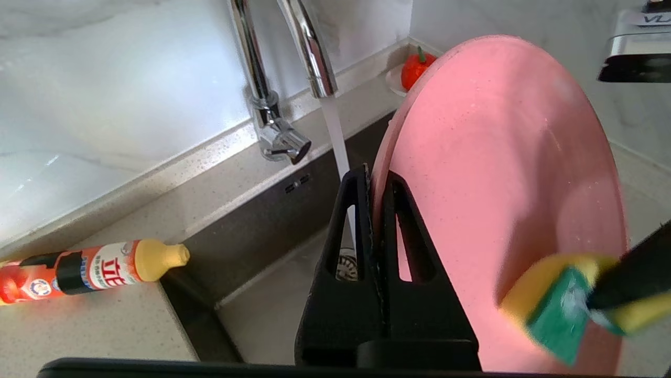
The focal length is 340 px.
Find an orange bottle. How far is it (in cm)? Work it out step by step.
Position in the image: (82, 271)
Edge pixels: (90, 248), (96, 289)
Size in the image = sqrt((96 - 90)**2 + (289 - 248)**2) = 41 px
Real size ~ 4.8 cm
Depth = focal length * real size / size in the image = 340 * 4.8 / 41 = 39.8 cm
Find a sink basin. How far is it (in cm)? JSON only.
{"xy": [236, 293], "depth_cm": 61.3}
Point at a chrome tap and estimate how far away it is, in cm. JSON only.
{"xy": [273, 125], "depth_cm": 46.6}
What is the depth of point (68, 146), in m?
0.389
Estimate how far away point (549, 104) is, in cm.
20.4
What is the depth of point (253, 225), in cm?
53.1
